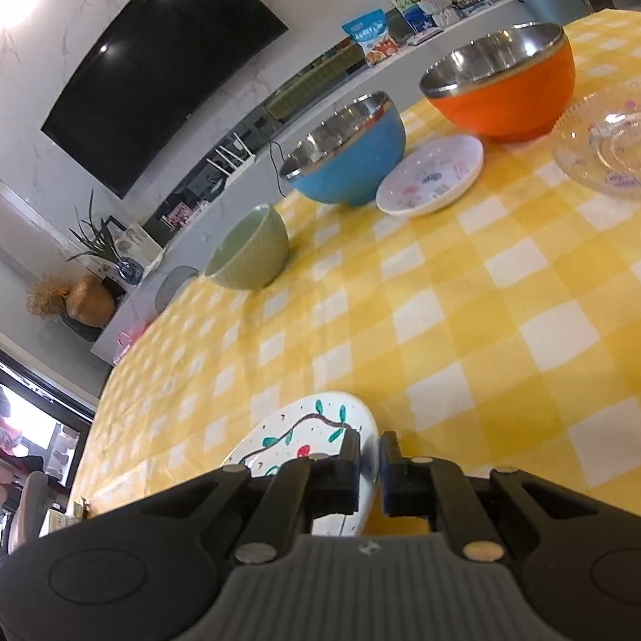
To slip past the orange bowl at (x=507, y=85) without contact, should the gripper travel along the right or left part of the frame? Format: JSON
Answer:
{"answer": "left"}
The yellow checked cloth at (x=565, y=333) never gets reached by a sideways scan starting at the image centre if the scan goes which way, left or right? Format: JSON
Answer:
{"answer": "left"}
